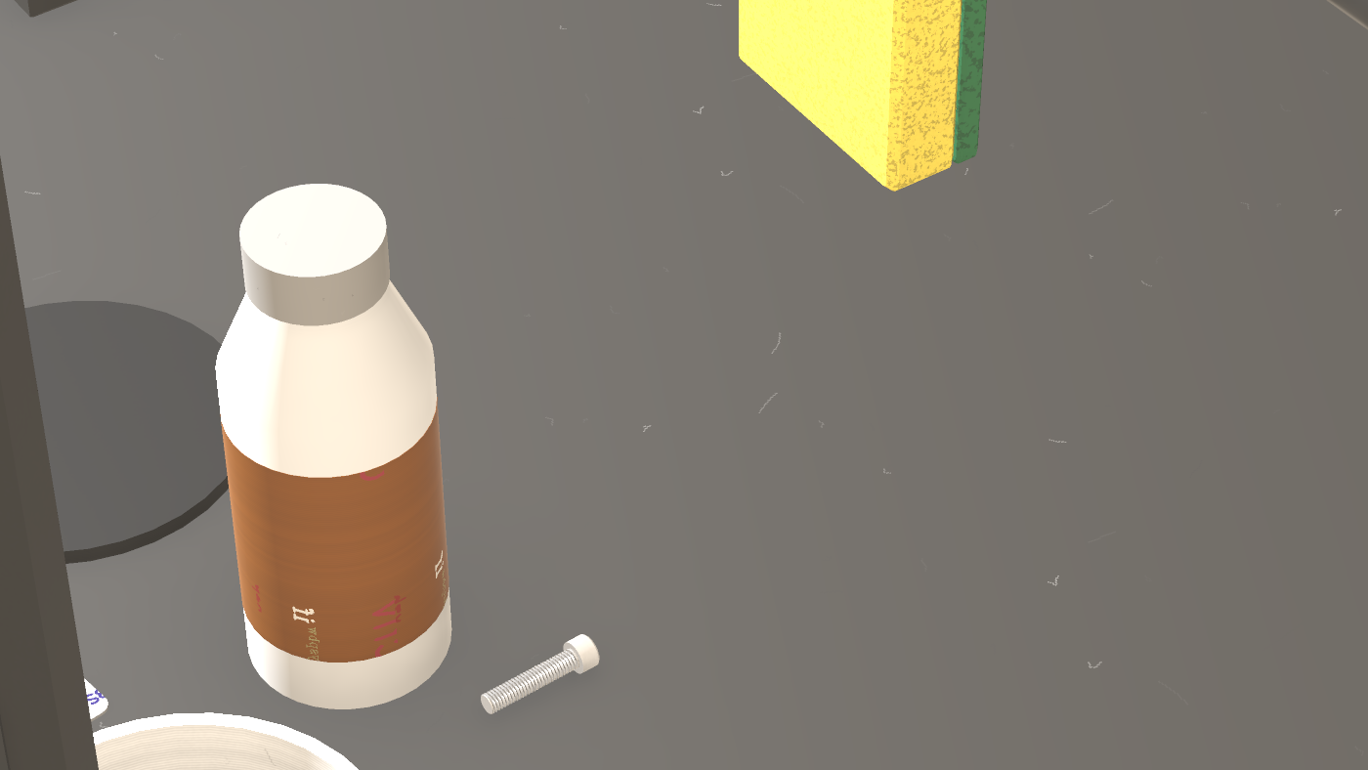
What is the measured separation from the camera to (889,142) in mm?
812

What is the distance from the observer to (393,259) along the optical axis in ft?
3.087

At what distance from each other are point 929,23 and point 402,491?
149 millimetres

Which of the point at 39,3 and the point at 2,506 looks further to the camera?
the point at 39,3

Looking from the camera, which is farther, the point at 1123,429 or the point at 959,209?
the point at 959,209

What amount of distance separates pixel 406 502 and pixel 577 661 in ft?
0.205

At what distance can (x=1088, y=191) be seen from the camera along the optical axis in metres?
0.960

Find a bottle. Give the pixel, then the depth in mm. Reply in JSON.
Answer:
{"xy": [333, 456], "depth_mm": 775}

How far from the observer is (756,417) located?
89.6 centimetres

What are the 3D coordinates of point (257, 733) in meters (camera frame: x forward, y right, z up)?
(0.700, -0.080, -0.065)

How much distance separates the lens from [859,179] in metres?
0.964

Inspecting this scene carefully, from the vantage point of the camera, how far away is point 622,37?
1010 millimetres

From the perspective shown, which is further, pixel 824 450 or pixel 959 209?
pixel 959 209

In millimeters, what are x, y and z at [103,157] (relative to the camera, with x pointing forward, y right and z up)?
(972, -151, 59)

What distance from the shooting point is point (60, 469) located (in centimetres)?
87.8

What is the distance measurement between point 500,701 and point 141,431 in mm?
125

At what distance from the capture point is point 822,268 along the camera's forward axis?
3.076 ft

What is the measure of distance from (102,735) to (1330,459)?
324mm
